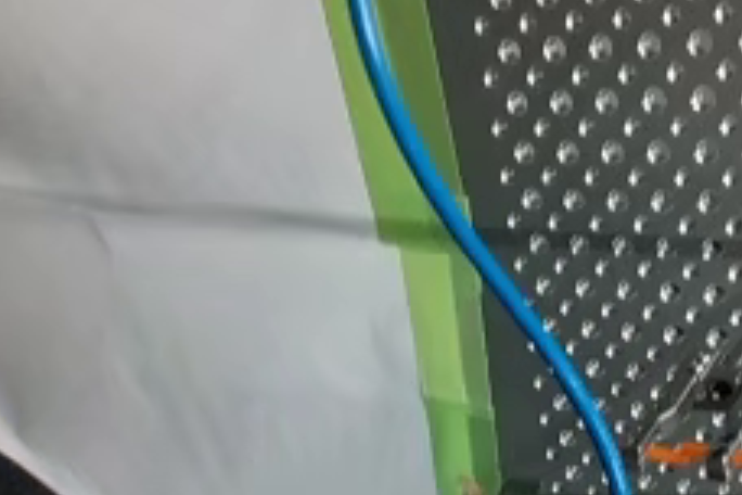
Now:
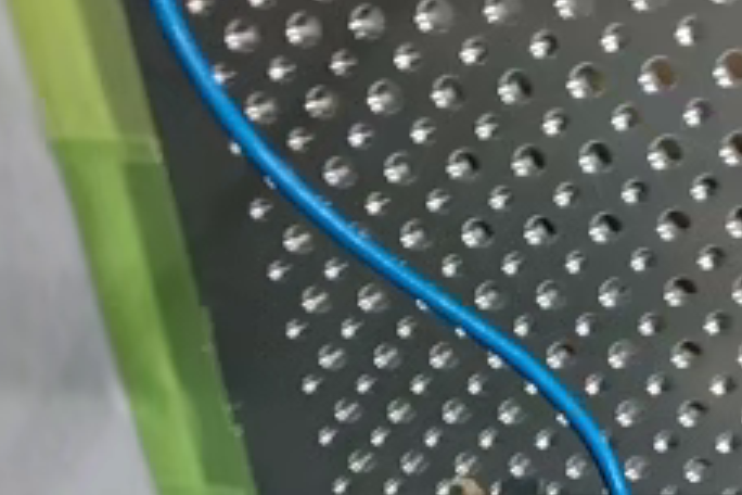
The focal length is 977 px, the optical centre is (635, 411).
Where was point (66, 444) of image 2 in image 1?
out of view
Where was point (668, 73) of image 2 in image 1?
out of view
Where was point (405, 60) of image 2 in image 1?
[653, 394]
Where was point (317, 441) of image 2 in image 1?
out of view
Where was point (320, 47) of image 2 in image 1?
[602, 379]
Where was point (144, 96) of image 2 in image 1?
[487, 386]
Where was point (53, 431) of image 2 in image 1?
out of view
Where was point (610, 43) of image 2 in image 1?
out of view
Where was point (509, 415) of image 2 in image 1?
out of view
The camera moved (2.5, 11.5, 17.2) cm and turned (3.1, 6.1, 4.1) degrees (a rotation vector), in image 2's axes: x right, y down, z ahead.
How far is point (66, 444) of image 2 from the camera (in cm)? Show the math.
Match in image 1: out of view, so can't triangulate
Depth ≈ 38.0 cm
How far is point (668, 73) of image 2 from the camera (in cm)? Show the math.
Match in image 1: out of view, so can't triangulate
Depth ≈ 26.0 cm
